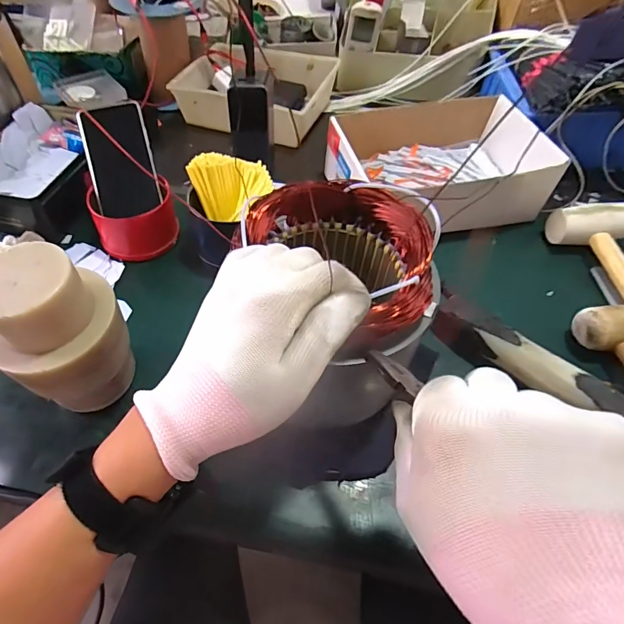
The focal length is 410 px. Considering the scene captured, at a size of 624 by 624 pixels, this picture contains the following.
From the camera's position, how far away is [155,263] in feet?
1.67

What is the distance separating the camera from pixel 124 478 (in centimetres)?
19.2

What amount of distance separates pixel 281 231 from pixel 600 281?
0.40 metres

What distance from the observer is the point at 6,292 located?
0.886ft

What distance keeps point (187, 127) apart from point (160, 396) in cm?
66.3

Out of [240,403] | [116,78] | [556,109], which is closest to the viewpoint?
[240,403]

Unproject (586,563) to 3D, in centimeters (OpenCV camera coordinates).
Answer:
(9.4, 9.0, 15.1)

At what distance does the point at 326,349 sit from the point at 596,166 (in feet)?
1.94

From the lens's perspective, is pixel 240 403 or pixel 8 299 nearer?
pixel 240 403

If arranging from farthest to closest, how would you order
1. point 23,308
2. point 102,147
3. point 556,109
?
point 556,109
point 102,147
point 23,308

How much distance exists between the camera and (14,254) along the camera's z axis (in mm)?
290

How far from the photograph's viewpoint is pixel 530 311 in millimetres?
506

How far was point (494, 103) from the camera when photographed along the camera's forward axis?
2.105 ft

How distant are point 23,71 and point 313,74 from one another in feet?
1.67

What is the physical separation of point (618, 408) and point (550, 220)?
27.4 centimetres

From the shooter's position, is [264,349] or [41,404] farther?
[41,404]

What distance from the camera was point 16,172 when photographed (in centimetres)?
54.6

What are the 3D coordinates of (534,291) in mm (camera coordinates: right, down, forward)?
(250, -17, 526)

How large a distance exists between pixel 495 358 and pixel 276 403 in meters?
0.29

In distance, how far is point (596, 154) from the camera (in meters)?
0.62

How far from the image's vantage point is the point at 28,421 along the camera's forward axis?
365 mm

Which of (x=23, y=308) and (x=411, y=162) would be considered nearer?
(x=23, y=308)

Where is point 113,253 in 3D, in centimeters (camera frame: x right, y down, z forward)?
(-26.2, -7.3, 50.1)
